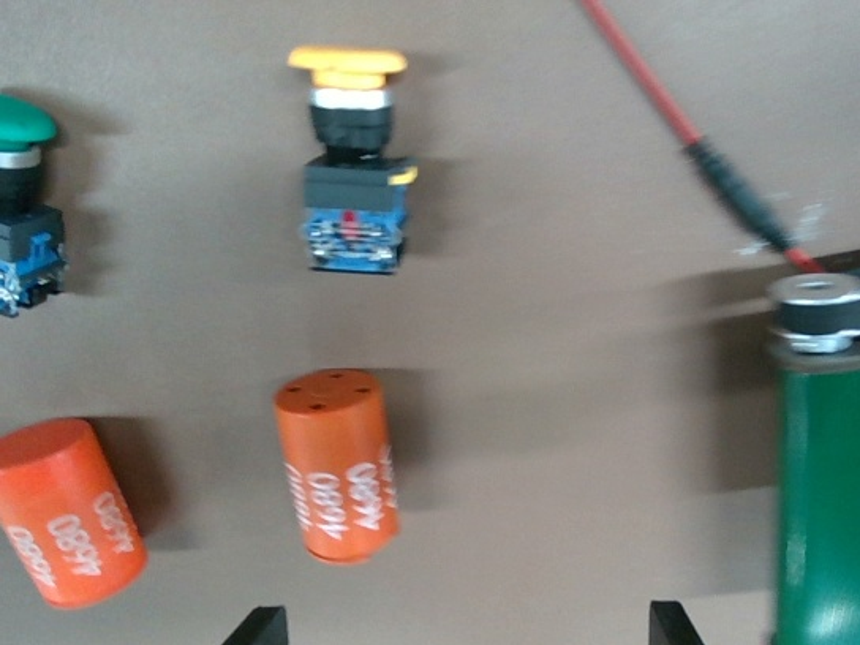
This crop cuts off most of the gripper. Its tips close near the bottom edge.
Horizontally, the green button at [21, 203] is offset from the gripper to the left.
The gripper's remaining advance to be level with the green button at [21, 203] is 81 mm.
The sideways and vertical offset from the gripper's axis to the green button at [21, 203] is 179 mm left and 126 mm up.
